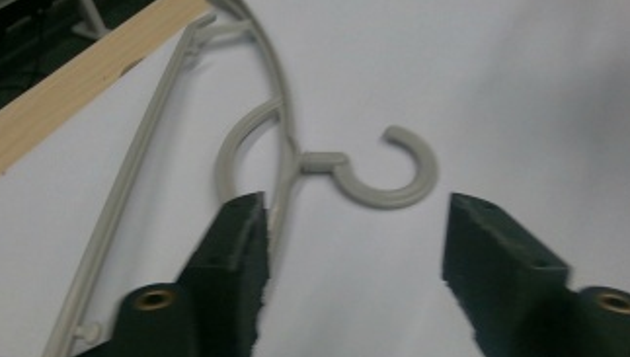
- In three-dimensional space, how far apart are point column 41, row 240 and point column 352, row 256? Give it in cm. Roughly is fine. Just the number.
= 19
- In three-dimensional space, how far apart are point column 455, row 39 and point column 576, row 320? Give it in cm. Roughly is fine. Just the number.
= 34
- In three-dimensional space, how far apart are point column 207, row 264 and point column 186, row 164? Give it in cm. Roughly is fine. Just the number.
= 23
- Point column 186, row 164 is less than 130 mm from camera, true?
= no
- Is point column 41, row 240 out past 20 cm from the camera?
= yes
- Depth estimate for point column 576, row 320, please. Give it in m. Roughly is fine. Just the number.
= 0.06
